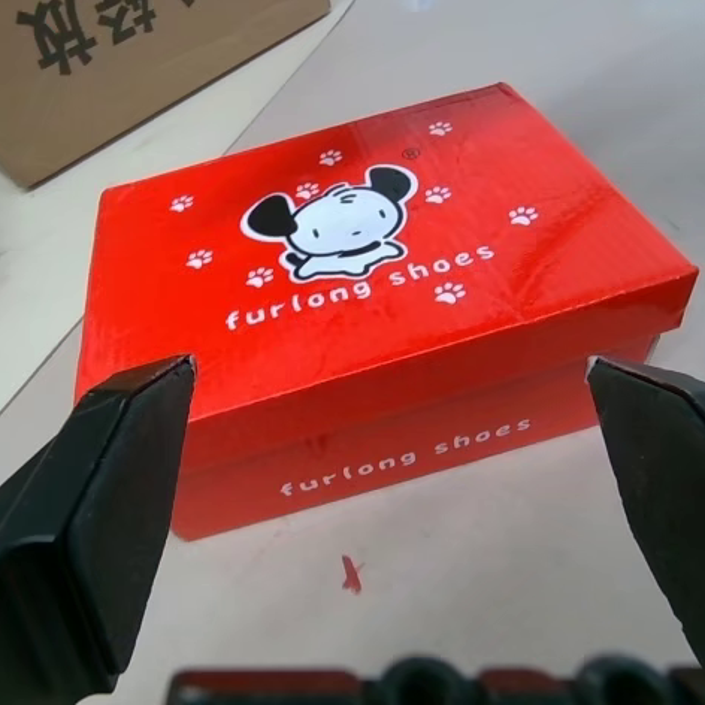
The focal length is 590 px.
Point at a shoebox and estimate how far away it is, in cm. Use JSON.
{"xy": [393, 287], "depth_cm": 19.2}
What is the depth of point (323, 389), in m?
0.173
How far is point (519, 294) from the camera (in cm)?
18.0
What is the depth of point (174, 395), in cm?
9.4
